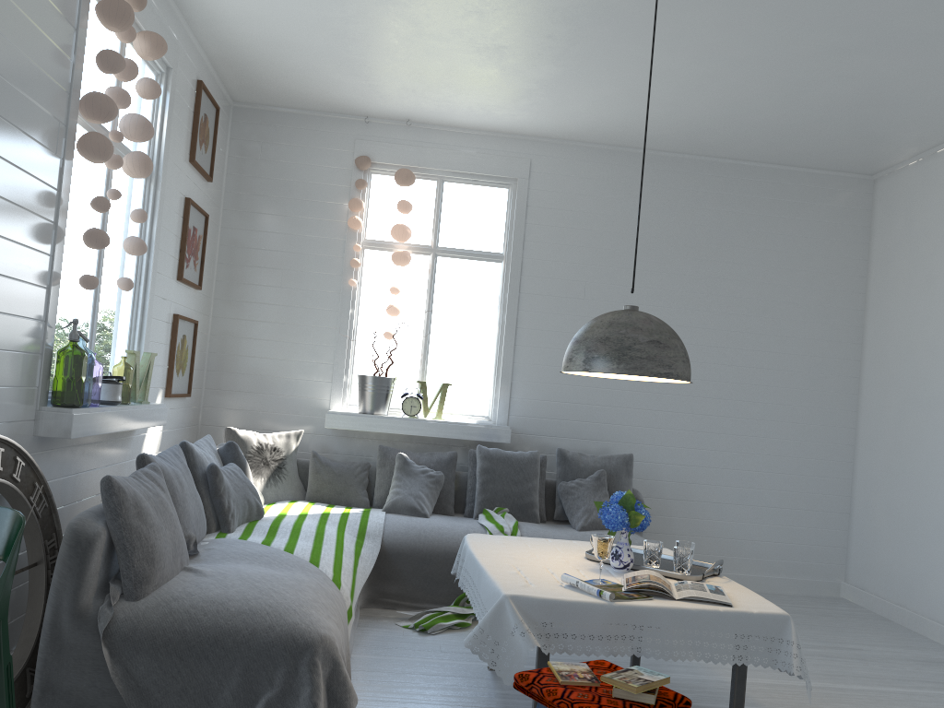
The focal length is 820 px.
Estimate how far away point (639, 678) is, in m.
2.562
